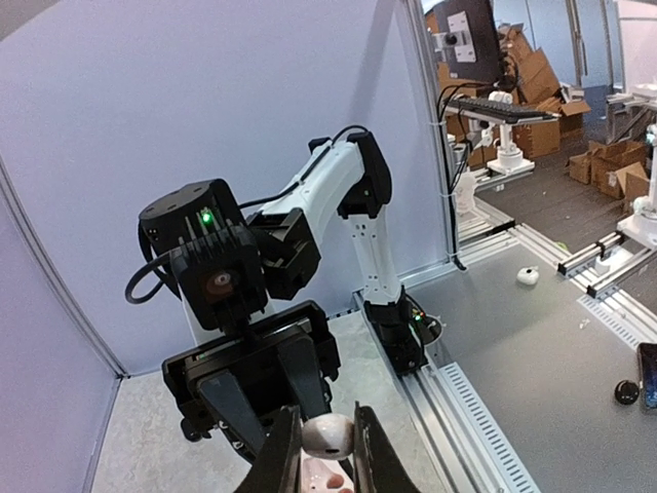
the spot at <122, 462>-the spot at <423, 477> closer to camera = The spot at <423, 477>.
sensor-to-spot at <106, 58> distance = 563 mm.
estimated depth of the spot at <307, 85> = 674 mm.
est. distance the spot at <122, 462> to the spot at <199, 201> = 726 mm.
lens-to-spot at <434, 187> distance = 831 mm.
the spot at <199, 201> depth estimate = 213 mm.
line length the spot at <106, 58> to the spot at <307, 85> = 441 mm.
the spot at <219, 129> distance to camera = 680 mm.
